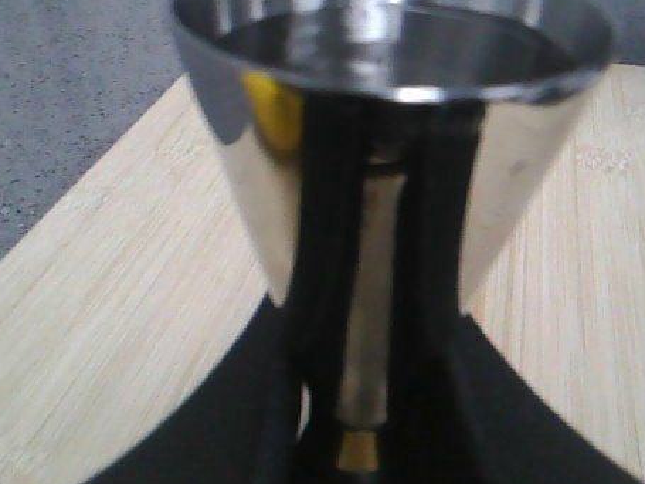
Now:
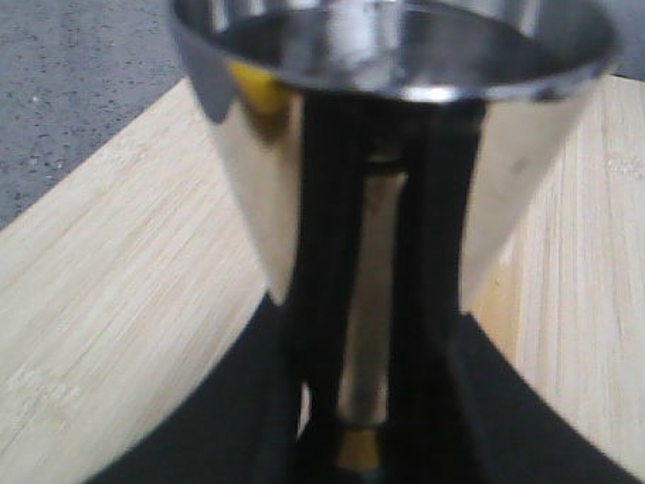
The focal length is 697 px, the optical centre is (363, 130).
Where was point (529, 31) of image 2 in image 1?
moved
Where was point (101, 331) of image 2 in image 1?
[64, 392]
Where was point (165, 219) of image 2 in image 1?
[128, 265]
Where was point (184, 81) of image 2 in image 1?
[150, 112]
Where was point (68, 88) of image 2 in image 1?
[39, 127]
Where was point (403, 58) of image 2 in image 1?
moved
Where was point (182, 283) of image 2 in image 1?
[144, 332]
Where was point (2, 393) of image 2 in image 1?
out of view
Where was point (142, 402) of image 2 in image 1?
[104, 463]
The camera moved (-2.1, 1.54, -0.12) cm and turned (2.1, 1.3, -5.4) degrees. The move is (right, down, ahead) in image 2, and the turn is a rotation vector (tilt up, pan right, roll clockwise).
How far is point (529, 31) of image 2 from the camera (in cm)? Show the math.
In image 1: it moved, so can't triangulate
Depth ≈ 8.9 cm
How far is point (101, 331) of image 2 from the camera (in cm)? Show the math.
In image 1: (64, 392)
Lens distortion: small
With the camera's turn undone = (64, 392) rotated by (-2.1, -1.3, 5.4) degrees = (16, 394)
Parallax in x = 16 - 101 = -85 px
Pixels from centre = 16 - 363 = -347 px
Depth = (focal length · move right - pixels from centre · move ahead) / parallax = (697 · (-2.1) - (-347) · (-0.12)) / (-85) = (-1463.7 - 41.64) / (-85) = -1505.34 / (-85) = 17.7 cm
